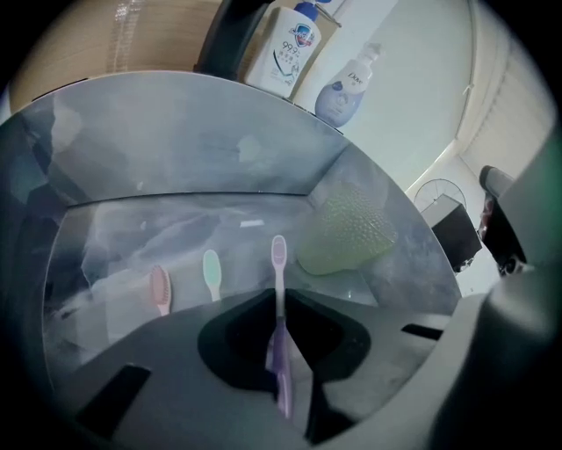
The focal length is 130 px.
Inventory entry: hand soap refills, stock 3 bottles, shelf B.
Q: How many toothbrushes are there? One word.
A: Three
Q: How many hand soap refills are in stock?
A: There are 3 bottles of hand soap refill in stock.
Q: What distance is the sink seen at 176,159 from the camera at? (in cm) Tell me briefly.
A: Depth: 10.7 centimetres.
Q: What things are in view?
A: Toothbrushes, a textured green cup, a grey marbled basin, pump bottles and a gripper are in view.
Q: How far from the point at 191,232 is the sink seen at 176,159? (in cm) Tell me briefly.
A: About 7.8 centimetres.
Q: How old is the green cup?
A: Can't tell from the photo.
Q: Are the camera and the point at 263,202 more than 9 centimetres apart? Write 1 for yes and 0 for no.
A: 1
